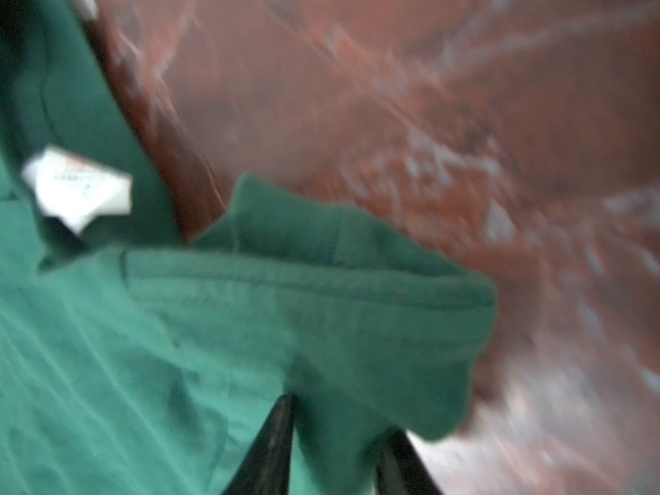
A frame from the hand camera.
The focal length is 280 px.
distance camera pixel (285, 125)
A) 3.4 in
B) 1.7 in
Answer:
A
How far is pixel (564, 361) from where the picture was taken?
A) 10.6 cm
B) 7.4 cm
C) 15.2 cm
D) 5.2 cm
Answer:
B
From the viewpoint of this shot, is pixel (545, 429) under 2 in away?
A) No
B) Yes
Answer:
A
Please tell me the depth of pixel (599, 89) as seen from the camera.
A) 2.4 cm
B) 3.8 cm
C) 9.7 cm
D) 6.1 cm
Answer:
D
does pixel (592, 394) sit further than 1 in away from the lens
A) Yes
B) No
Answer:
A
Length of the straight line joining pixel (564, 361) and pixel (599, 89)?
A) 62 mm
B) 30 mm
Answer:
A
